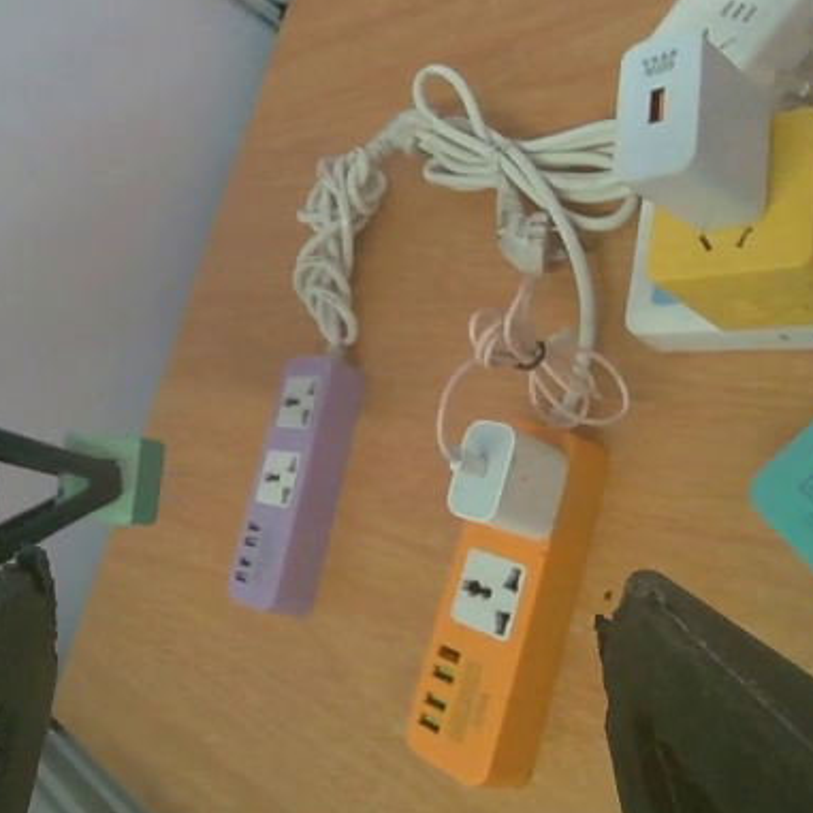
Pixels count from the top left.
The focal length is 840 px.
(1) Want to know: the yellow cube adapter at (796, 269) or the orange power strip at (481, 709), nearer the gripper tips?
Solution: The yellow cube adapter
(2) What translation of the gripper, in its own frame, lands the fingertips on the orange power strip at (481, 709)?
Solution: Right by 6.5 cm, then down by 23.7 cm, then forward by 18.0 cm
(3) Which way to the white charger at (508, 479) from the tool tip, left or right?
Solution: Right
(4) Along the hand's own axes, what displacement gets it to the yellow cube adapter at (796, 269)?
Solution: Right by 15.1 cm, then down by 3.2 cm, then forward by 18.1 cm
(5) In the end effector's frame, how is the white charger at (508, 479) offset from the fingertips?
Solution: Right by 7.3 cm, then down by 13.8 cm, then forward by 21.2 cm
